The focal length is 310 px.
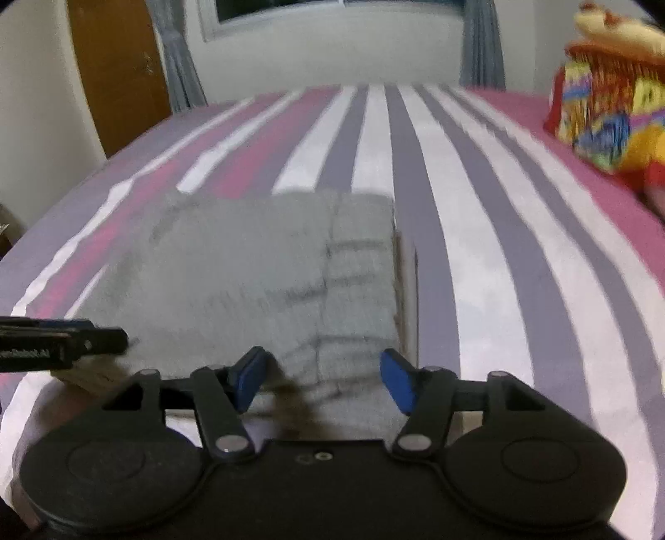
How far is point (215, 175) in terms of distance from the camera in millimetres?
438

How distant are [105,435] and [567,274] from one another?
33.6 centimetres

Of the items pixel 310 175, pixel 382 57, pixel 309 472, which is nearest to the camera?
pixel 309 472

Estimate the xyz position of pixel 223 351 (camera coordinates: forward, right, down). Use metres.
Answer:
(0.179, -0.069, 0.043)

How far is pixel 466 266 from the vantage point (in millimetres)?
251

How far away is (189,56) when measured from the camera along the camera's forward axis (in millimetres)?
1295

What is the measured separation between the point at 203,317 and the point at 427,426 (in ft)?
0.64

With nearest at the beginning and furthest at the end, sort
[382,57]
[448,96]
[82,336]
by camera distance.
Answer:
1. [82,336]
2. [448,96]
3. [382,57]

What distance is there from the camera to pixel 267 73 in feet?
4.70

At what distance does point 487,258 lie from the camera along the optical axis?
0.840 feet

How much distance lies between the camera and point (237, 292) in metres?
0.23

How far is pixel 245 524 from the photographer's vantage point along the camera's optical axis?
0.115ft

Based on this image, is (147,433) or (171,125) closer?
(147,433)

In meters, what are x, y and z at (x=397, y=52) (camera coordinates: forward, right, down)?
(1.308, 0.359, -1.277)

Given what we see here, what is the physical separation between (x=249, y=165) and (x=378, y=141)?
0.725ft

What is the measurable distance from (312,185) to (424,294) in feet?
0.72

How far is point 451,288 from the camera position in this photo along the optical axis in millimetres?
235

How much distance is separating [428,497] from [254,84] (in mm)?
1936

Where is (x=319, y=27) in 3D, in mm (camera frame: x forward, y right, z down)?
(1249, -74, -1415)

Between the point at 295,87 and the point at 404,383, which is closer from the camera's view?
the point at 404,383

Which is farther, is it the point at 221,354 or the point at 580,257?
the point at 580,257

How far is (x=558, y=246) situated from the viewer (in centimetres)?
26.1

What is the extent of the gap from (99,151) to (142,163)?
183.2cm
